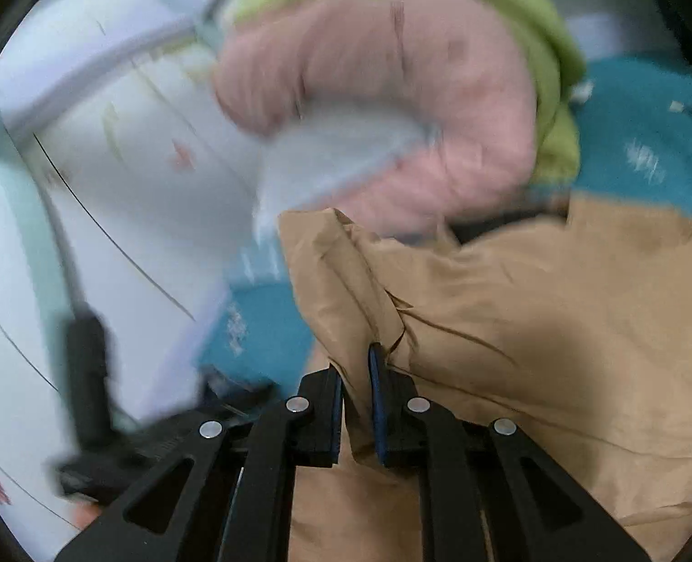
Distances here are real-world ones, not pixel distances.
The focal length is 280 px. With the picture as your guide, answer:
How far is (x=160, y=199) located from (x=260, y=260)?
337mm

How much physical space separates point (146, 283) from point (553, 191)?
83.0 cm

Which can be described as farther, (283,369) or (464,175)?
(283,369)

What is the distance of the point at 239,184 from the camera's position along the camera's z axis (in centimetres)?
77.9

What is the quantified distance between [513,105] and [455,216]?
157 millimetres

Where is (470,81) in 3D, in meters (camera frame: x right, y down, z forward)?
(0.130, -0.211, 0.218)

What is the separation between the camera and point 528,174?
249 mm

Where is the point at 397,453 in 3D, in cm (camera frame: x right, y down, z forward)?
(1.3, 4.5, 6.1)

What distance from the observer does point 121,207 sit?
0.528 m

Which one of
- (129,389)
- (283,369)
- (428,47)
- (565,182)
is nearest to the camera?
(428,47)

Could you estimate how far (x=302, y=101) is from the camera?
366 mm

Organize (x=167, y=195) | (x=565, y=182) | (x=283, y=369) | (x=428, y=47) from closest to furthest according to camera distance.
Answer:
(x=428, y=47) → (x=565, y=182) → (x=283, y=369) → (x=167, y=195)

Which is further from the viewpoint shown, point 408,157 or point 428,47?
point 408,157

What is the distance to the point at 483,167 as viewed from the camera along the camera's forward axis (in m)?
0.267

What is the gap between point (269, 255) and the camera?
0.658 metres

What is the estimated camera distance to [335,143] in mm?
390

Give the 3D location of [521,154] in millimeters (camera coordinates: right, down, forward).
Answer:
(190, -138, 240)

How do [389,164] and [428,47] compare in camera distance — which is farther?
[389,164]

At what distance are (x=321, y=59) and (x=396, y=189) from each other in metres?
0.211

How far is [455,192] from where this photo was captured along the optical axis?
0.993 feet

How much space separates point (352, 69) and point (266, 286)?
53.1 cm

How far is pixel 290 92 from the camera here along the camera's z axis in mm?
352

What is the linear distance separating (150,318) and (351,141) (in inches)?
23.94
